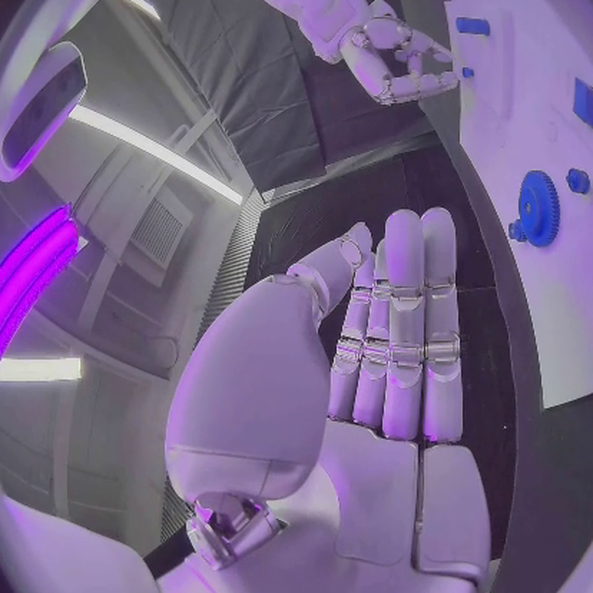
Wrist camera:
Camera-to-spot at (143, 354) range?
4.9 feet.
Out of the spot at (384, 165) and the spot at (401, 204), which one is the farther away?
The spot at (384, 165).
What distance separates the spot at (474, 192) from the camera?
0.8 feet.
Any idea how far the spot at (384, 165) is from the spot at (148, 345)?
7.3 feet.
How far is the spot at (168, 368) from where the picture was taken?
4.7 feet.
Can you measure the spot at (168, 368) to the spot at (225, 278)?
2.7 feet.
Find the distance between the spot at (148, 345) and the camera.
5.0 feet.
